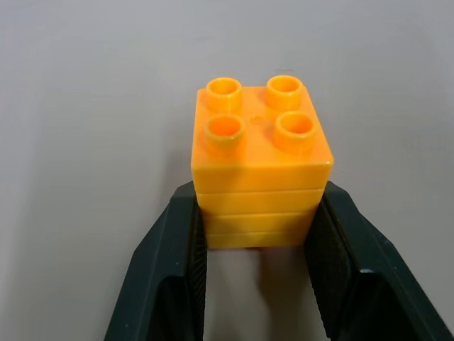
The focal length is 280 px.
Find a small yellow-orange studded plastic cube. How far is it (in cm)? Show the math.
Position in the image: (260, 160)
Edges: (193, 137), (323, 131)
Size in pixels = √((323 - 193)² + (137 - 131)²) = 130 px
True size ≈ 3.3 cm
Depth = focal length × true size / size in pixels = 280 × 3.3 / 130 = 7.1 cm
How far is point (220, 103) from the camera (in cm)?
7.4
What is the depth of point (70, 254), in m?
0.094
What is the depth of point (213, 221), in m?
0.080
